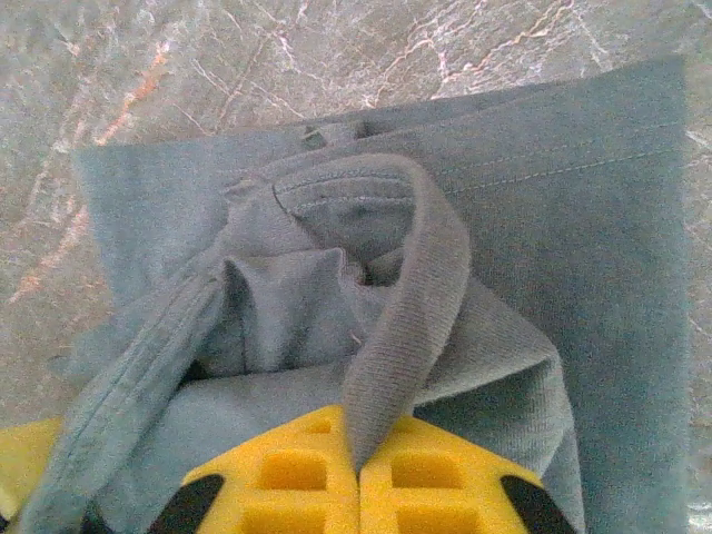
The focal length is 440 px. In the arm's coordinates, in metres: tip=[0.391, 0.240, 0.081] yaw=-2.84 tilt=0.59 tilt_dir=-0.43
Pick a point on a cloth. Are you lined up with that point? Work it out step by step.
Cloth: at (463, 264)
Spot straight below the gripper: (436, 360)
Offset right in the picture ~ 0.018 m
Offset up in the picture ~ 0.034 m
Picture right, in the arm's axes = (cos(yaw), sin(yaw)) = (cos(-2.84), sin(-2.84)) = (-0.955, -0.297)
Picture up, in the arm's axes = (-sin(yaw), cos(yaw)) = (0.297, -0.955)
Move = offset right * picture right + offset up * picture up = 0.018 * (-0.955, -0.297) + 0.034 * (0.297, -0.955) = (-0.007, -0.038) m
Target = tip + move = (0.391, 0.240) + (-0.007, -0.038) = (0.384, 0.202) m
Distance to move = sqrt((-0.007)**2 + (-0.038)**2) = 0.039 m
Lined up (within 0.02 m)? 0.039 >= 0.02, so no
